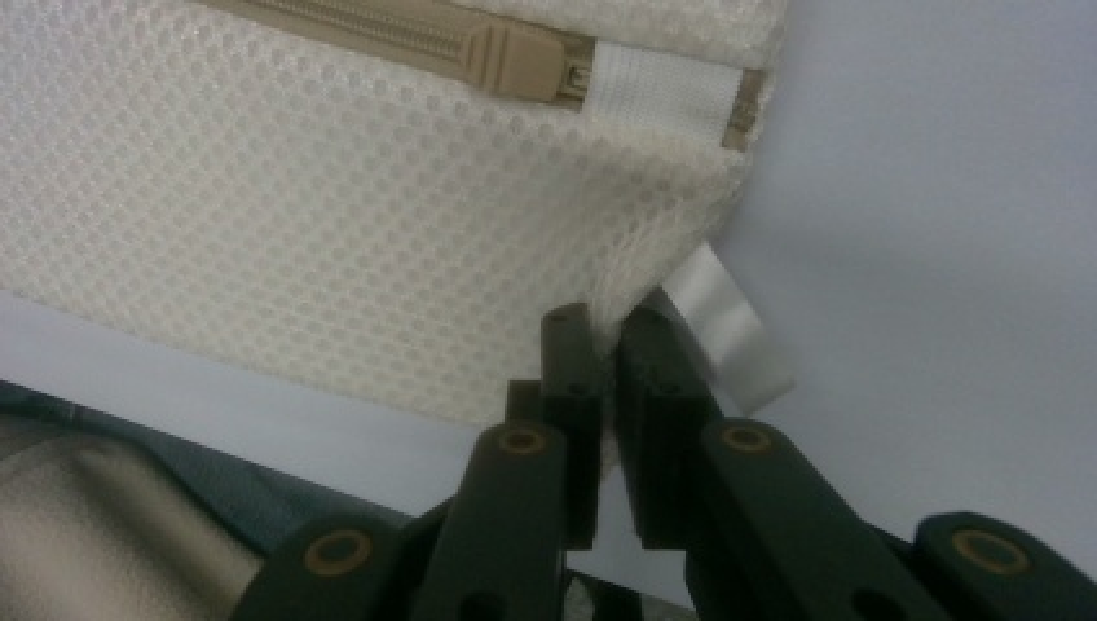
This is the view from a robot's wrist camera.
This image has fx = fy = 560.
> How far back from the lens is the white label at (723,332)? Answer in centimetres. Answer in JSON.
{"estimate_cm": 9.1}
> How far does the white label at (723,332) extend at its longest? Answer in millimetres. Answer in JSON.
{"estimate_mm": 27}
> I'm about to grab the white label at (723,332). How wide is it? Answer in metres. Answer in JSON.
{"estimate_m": 0.010}
